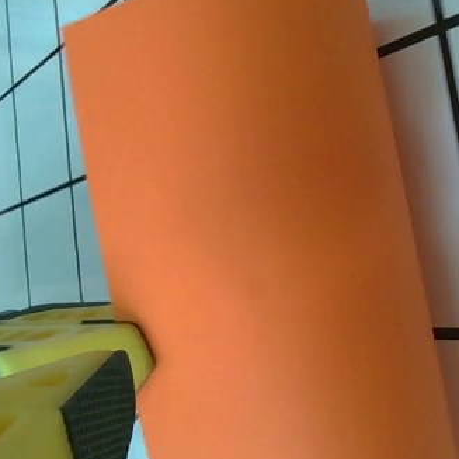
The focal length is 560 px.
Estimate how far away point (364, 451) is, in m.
0.150
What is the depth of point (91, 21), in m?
0.158
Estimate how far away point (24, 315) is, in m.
0.200
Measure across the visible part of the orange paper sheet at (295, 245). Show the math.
True size ≈ 9.2 cm
Endpoints: (109, 282), (408, 223)
Size in pixels = √((408 - 109)² + (282 - 223)²) = 305 px
